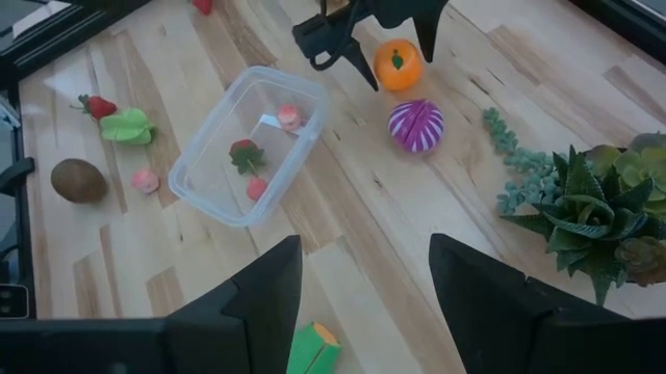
axial distance tip to the purple striped ball: 23.3 cm
shift to point the jaws at the purple striped ball: Right by 6.6 cm; up by 0.4 cm
